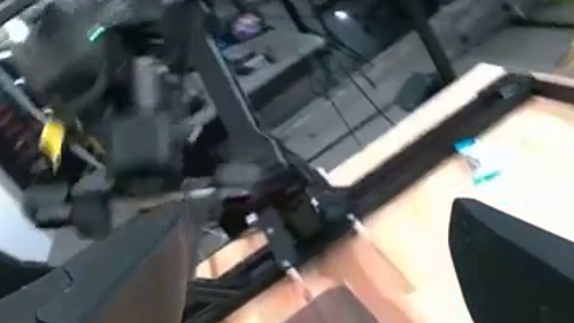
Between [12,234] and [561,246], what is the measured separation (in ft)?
12.649

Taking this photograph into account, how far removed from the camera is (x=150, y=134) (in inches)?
14.94

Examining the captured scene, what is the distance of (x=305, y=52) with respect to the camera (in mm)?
1104

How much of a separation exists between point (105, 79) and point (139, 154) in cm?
6.3

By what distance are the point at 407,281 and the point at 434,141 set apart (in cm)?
25.1

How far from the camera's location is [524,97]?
73.5cm

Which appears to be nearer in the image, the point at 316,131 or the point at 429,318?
the point at 429,318

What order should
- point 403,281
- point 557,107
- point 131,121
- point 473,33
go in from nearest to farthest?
1. point 131,121
2. point 403,281
3. point 557,107
4. point 473,33

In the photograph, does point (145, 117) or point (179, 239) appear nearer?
point (179, 239)

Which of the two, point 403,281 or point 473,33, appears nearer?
point 403,281

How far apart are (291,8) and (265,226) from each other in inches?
120.64

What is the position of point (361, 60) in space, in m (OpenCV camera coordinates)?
(0.553, -0.747, 3.826)

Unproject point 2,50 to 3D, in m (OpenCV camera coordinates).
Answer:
(-1.841, -0.716, 3.291)

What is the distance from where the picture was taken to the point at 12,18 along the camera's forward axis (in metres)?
3.242

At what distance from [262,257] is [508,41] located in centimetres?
275.4

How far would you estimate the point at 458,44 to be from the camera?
3362 millimetres

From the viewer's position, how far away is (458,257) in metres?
0.103

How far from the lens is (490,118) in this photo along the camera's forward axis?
0.736m

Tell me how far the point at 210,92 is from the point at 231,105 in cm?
3.1

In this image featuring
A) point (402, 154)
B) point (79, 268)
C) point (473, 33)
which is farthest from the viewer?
point (473, 33)

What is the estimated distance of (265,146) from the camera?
0.673 meters

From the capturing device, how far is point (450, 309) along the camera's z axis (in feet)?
1.695

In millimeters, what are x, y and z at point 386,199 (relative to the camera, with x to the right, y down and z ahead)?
(137, 51, 731)
